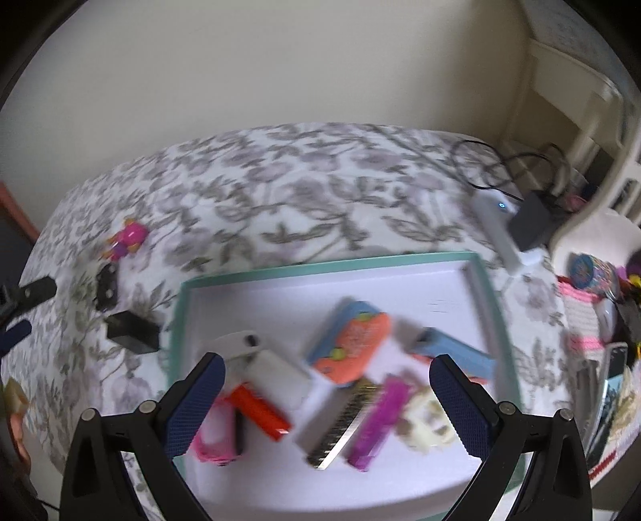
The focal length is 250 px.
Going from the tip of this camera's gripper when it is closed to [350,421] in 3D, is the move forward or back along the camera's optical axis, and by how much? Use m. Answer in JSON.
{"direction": "forward", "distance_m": 0.029}

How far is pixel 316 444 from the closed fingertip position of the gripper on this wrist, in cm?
8.6

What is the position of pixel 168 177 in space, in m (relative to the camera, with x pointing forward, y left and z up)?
(0.354, 0.287, 0.192)

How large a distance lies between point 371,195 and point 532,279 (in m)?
0.233

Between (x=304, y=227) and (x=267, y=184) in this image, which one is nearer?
(x=304, y=227)

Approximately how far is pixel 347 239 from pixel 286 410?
0.180 meters

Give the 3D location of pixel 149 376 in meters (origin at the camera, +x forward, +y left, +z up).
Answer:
(0.198, 0.186, -0.099)

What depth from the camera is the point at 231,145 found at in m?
0.376

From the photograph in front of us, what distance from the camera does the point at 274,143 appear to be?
36.3 cm

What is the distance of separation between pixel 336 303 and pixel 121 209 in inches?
17.30

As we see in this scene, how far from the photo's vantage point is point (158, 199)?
32.4 centimetres

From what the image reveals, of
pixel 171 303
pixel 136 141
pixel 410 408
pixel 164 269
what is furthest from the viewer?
pixel 136 141

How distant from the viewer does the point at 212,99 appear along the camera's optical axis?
1.152ft

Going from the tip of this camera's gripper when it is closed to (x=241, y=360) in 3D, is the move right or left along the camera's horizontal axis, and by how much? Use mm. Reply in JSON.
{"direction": "left", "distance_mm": 61}

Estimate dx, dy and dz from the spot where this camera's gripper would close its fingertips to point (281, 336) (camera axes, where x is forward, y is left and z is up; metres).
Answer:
(0.084, 0.040, -0.011)

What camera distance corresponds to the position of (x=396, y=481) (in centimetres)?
14.7

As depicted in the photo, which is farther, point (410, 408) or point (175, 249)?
point (175, 249)

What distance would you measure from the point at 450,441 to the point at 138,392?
299 mm

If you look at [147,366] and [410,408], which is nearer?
[410,408]

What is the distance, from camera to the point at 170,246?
0.274 metres

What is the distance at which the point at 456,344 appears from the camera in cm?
16.0

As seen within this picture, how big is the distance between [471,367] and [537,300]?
16.1 centimetres

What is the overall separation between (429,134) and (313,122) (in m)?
0.220

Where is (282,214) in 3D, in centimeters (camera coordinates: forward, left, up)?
(28.1, 5.1, 8.1)

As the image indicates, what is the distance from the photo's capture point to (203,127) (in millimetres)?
397

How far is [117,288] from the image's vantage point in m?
0.250

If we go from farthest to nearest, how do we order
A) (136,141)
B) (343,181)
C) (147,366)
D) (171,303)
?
(136,141) → (343,181) → (171,303) → (147,366)
